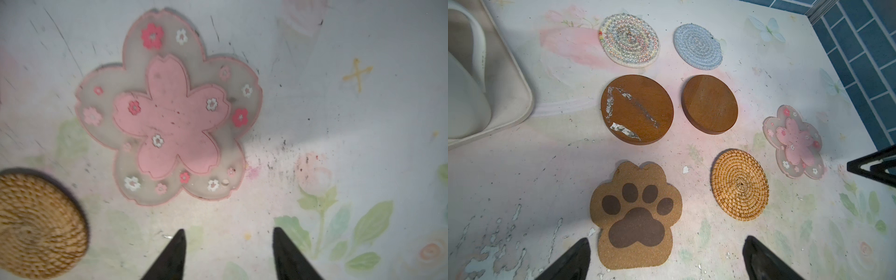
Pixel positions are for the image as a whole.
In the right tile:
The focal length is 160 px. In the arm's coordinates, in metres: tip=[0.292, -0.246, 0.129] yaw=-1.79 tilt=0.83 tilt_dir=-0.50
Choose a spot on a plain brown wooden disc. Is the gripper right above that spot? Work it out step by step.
Plain brown wooden disc: pixel (710, 104)
Where the gripper would land: (638, 225)
Gap right in the picture ≈ 0.115 m
Gap up in the picture ≈ 0.181 m
Picture right, in the arm's axes = (cos(yaw), sin(yaw)) = (cos(-1.79), sin(-1.79)) = (-0.217, -0.976)
Picture up, in the arm's axes = (-sin(yaw), cos(yaw)) = (0.976, -0.217)
Move = gap right × picture right + gap up × picture up = 0.115 × (-0.217, -0.976) + 0.181 × (0.976, -0.217) = (0.152, -0.152) m
Goal = tip + move = (0.292, -0.246) + (0.152, -0.152) = (0.444, -0.398) m
Length of the move = √(0.152² + (-0.152)²) = 0.215 m
Lined up (within 0.02 m)? 0.215 ≥ 0.02, so no
